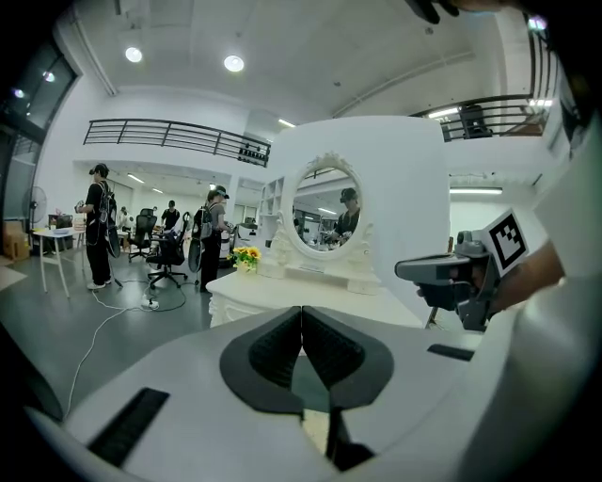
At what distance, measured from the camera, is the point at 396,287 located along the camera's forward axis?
877 mm

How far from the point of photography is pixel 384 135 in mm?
1038

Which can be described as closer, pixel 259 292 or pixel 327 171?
pixel 259 292

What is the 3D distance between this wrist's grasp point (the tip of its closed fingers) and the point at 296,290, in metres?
0.640

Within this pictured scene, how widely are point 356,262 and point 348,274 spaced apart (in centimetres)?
10.8

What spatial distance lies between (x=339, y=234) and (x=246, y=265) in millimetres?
625

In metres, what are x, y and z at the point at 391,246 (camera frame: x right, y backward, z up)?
(0.684, -0.949, -0.061)

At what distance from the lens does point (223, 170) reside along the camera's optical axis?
3.571 m

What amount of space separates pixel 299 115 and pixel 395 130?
496.9 centimetres

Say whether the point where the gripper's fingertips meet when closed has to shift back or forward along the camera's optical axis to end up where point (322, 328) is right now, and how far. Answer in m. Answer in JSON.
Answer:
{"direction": "back", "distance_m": 0.028}

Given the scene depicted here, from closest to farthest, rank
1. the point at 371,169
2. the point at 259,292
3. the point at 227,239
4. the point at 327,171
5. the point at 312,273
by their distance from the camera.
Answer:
the point at 259,292 → the point at 312,273 → the point at 327,171 → the point at 371,169 → the point at 227,239

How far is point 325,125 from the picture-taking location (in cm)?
178.3

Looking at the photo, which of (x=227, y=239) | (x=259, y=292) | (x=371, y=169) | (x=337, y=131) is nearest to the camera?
(x=259, y=292)

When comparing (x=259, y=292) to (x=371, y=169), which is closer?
(x=259, y=292)

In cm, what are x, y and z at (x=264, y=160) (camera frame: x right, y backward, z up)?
(-112.8, -421.7, 251.5)

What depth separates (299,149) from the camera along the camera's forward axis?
7.550ft

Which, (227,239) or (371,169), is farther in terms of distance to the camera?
(227,239)

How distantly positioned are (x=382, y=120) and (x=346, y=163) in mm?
858

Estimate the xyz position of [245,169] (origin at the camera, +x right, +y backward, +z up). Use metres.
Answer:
(-1.629, -3.866, 2.035)

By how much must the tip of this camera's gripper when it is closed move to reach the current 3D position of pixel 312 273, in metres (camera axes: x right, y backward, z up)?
(0.069, -0.706, -0.155)

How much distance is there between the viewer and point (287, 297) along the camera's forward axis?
0.623 m

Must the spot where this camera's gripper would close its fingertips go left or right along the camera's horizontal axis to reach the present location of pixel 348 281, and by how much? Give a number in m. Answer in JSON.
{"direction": "right", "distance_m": 0.270}

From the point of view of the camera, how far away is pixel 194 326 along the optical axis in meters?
1.126

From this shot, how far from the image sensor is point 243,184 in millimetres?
4088

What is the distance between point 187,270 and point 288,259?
106.59 inches

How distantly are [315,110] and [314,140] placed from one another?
386.3cm

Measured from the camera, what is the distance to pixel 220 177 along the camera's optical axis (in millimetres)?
3796
